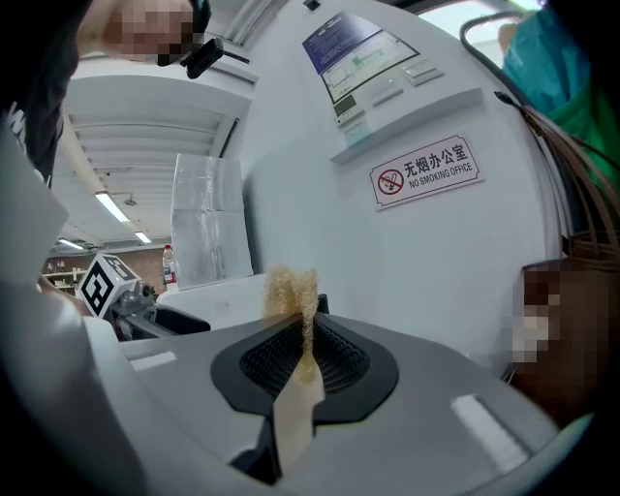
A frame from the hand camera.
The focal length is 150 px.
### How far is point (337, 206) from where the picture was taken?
43.4 cm.

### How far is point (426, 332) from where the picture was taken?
26.3 cm.

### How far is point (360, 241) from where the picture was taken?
38.9 cm.

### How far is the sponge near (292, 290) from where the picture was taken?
11.2 cm.

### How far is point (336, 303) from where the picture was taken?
45.3 cm.

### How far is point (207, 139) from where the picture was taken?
137.4 cm.

